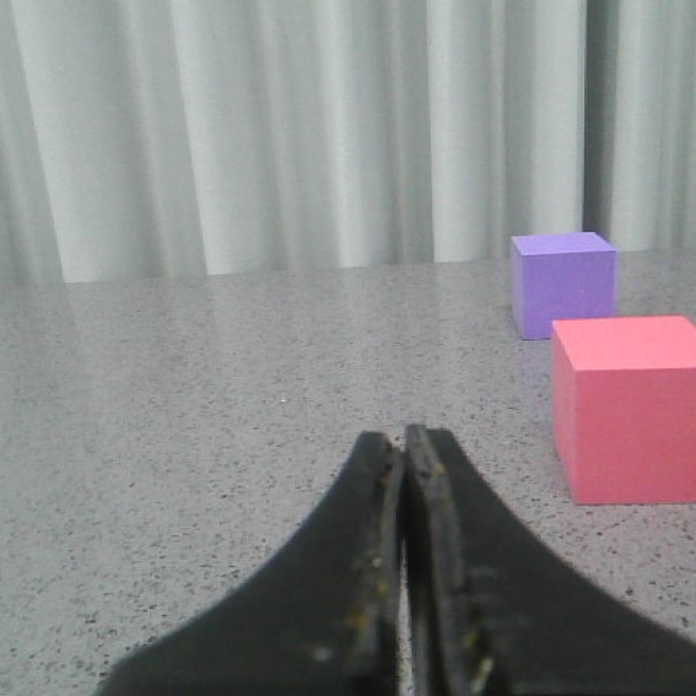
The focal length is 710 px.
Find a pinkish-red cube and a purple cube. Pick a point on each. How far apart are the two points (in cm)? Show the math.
Pinkish-red cube: pixel (640, 383), depth ≈ 27.6 cm
Purple cube: pixel (563, 279), depth ≈ 47.1 cm
Offset in the image plane ≈ 5.3 cm
Depth offset = 47.1 - 27.6 = 19.5 cm
Distance = √(offset in the image plane² + depth offset²) = √(5.3² + 19.5²) = 20.2 cm
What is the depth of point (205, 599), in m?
0.25
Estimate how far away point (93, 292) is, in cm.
68.6
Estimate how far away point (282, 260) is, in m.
0.75
